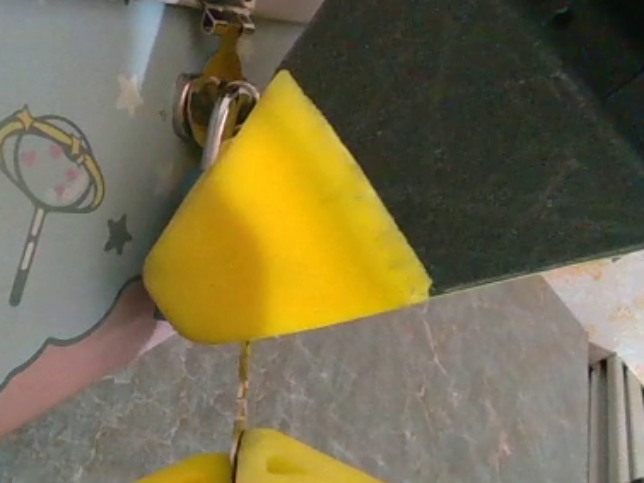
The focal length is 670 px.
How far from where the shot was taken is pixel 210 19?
0.11m

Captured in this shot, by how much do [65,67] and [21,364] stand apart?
42 millimetres

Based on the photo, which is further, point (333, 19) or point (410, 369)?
point (410, 369)

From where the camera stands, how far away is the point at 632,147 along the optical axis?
9.0 cm

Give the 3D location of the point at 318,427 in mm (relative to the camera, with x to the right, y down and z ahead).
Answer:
(-2, 80, 296)

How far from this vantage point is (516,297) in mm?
617

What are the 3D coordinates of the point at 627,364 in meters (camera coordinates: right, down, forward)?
(0.317, 0.129, 0.759)

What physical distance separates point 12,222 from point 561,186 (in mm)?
71

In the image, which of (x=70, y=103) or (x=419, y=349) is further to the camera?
(x=419, y=349)

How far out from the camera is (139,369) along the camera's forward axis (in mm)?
236

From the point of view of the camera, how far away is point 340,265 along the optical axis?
90 mm

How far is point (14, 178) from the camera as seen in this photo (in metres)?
0.08

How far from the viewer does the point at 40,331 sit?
93 mm

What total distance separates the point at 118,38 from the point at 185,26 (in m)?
0.02

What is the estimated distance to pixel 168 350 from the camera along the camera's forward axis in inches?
9.92

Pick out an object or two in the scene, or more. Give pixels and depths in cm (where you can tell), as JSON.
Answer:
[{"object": "thin pale key", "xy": [243, 395]}, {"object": "shackle", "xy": [219, 122], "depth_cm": 10.7}]

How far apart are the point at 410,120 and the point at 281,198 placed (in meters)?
0.02

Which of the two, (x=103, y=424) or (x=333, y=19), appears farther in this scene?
(x=103, y=424)
